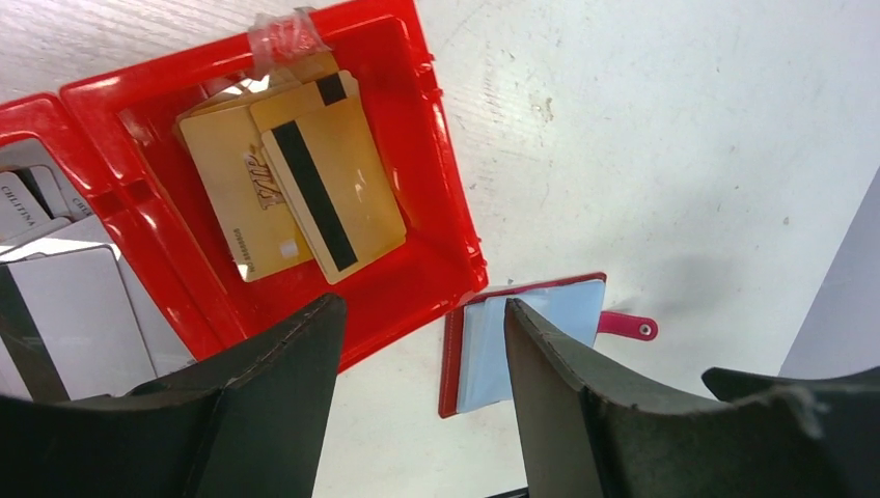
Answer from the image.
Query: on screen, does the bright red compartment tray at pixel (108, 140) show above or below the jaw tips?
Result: Above
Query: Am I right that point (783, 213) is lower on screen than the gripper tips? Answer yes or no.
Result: No
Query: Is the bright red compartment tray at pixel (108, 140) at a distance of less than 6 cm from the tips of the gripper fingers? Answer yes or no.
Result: No
